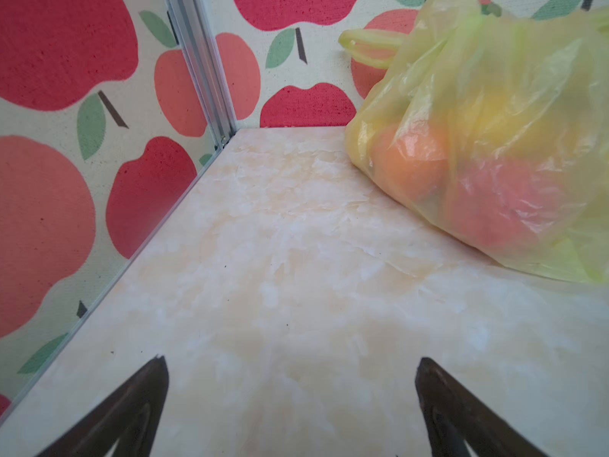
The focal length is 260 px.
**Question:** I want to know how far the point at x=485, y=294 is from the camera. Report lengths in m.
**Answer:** 0.196 m.

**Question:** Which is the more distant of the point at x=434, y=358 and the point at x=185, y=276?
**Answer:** The point at x=185, y=276.

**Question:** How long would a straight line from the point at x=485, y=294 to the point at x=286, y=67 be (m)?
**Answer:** 0.393 m.

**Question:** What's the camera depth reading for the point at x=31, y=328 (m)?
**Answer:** 0.229 m.

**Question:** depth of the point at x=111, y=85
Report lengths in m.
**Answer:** 0.286 m.

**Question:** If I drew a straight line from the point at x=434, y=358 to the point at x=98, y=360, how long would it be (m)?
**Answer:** 0.243 m.

